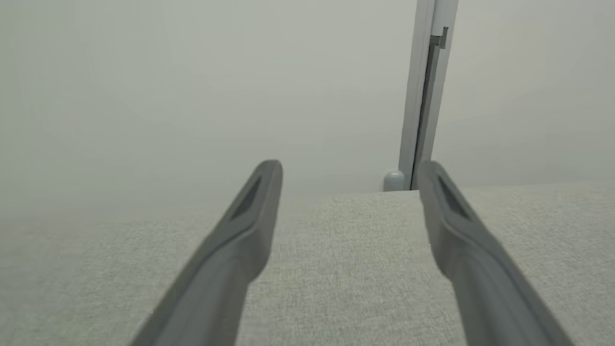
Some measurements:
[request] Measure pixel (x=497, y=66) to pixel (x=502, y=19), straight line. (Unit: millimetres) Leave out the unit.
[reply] 77
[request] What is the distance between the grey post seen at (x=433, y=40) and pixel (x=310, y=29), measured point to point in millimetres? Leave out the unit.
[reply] 209
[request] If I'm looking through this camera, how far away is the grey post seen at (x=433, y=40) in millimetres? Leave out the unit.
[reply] 561
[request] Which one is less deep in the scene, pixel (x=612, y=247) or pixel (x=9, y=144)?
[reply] pixel (x=612, y=247)
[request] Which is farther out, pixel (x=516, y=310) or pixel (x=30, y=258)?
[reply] pixel (x=30, y=258)
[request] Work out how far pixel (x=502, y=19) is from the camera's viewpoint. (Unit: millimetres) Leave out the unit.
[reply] 530
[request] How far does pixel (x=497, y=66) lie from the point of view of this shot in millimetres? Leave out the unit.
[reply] 567
